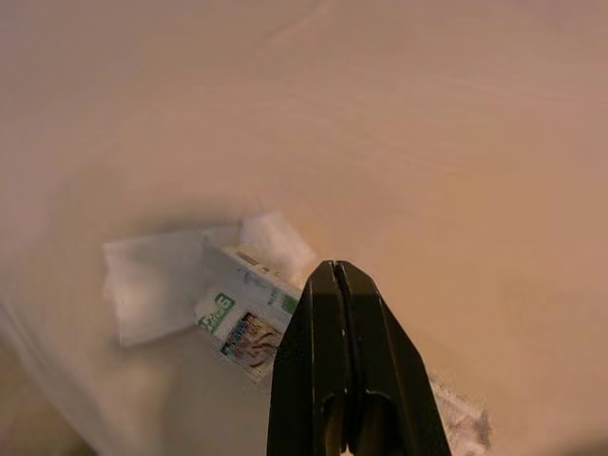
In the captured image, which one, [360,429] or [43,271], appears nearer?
[360,429]

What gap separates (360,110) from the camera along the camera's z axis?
277mm

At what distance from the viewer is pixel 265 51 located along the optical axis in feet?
1.016

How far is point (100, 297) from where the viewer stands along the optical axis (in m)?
0.201

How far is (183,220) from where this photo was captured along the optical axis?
0.733 ft

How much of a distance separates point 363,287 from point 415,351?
0.019 meters

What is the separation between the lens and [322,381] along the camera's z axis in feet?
0.214

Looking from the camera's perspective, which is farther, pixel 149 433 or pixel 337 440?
pixel 149 433

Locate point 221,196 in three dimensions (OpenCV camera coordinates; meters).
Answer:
(-0.049, -0.016, 0.233)

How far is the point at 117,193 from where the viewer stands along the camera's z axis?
234mm

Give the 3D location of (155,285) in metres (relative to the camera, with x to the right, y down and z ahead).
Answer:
(-0.076, 0.032, 0.198)

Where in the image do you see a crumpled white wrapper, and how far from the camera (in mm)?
[224,290], 189 mm

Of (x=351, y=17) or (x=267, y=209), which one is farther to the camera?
(x=351, y=17)

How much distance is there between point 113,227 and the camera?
0.729ft

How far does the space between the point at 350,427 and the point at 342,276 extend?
0.034 m

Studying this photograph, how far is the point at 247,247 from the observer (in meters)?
0.203

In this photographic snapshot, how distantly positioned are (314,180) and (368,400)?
18.5cm

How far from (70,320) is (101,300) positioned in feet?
0.056
